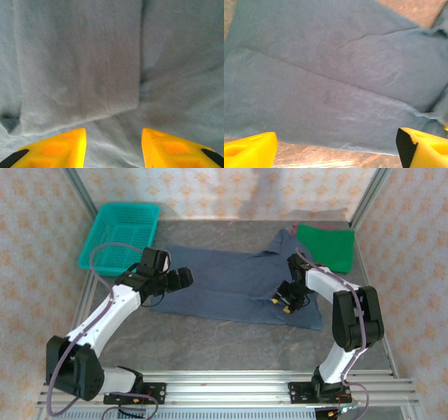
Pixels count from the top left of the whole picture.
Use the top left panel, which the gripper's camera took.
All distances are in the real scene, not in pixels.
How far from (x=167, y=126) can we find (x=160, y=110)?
1.8 cm

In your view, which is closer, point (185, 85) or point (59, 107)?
point (185, 85)

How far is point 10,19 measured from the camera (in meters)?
0.092

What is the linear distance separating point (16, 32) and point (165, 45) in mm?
101

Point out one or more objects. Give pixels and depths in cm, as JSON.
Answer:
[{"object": "slate-blue shirt", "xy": [76, 70], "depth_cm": 10.0}]

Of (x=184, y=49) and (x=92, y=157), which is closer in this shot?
(x=184, y=49)

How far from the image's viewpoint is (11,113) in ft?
0.517

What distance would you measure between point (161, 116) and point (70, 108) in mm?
78

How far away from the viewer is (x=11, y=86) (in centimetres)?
13.0

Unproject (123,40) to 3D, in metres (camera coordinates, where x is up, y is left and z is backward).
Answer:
(0.025, -0.006, -0.079)

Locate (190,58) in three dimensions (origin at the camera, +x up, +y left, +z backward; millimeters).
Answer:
(13, -43, -75)

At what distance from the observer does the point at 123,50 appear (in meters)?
0.082

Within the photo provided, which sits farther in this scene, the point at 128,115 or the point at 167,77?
the point at 128,115

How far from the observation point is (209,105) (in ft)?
0.282

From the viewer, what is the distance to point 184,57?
0.075 m

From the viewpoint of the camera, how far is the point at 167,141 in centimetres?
7.1

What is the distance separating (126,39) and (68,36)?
3.7 cm

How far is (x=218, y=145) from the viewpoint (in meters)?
0.101
